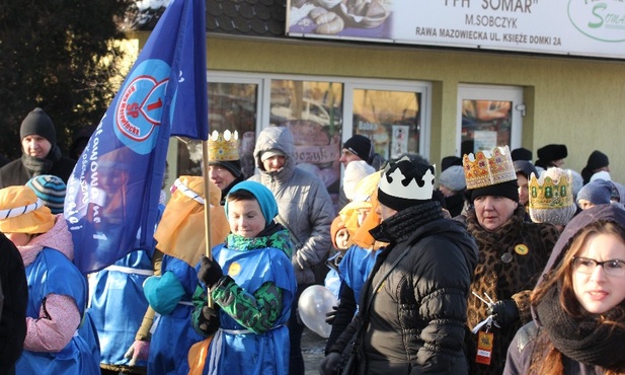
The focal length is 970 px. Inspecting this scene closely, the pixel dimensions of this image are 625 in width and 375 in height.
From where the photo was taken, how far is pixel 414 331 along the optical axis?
4188 mm

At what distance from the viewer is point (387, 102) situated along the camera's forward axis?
36.5ft

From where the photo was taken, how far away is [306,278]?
287 inches

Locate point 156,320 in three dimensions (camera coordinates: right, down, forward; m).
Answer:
(-0.92, 0.78, 5.68)

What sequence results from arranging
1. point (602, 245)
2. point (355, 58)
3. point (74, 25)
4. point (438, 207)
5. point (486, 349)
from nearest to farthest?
point (602, 245)
point (438, 207)
point (486, 349)
point (74, 25)
point (355, 58)

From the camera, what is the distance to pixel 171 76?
16.3 ft

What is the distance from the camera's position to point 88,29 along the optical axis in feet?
29.7

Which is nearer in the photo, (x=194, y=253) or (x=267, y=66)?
(x=194, y=253)

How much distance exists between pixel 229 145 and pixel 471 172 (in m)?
2.18

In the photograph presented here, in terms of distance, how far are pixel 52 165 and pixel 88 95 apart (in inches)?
70.9

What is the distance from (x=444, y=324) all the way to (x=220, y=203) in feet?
9.44

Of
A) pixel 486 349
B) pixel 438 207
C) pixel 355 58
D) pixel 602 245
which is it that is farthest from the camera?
pixel 355 58

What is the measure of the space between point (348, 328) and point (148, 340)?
4.83ft

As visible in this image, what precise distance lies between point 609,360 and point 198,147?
24.5 ft

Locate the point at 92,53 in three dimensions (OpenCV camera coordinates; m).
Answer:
(-2.08, -1.27, 9.16)

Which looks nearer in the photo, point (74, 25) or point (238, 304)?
point (238, 304)

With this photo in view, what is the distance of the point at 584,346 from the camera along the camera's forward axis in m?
2.71

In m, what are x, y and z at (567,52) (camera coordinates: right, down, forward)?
(2.86, -1.51, 10.82)

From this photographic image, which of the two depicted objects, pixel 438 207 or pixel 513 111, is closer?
pixel 438 207

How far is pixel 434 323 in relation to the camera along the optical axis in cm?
407

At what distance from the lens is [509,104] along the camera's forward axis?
11844mm

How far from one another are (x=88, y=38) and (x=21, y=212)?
15.7ft

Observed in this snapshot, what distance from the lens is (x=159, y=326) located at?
18.4 ft
